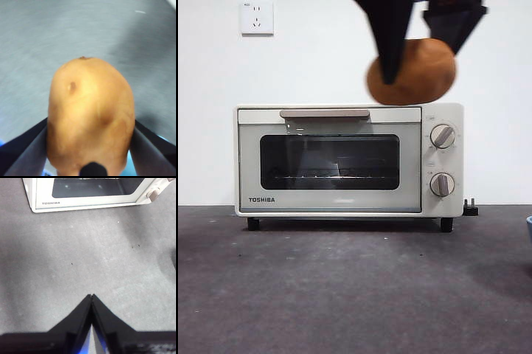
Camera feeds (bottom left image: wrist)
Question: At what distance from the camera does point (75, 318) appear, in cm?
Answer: 9.2 cm

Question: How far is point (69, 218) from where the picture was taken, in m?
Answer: 0.452 m

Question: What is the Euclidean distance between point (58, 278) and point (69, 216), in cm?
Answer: 17.6 cm

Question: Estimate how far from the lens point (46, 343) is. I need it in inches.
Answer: 2.1 in

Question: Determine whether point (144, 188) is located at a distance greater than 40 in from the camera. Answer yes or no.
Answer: No

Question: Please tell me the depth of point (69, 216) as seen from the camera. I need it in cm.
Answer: 45.4 cm

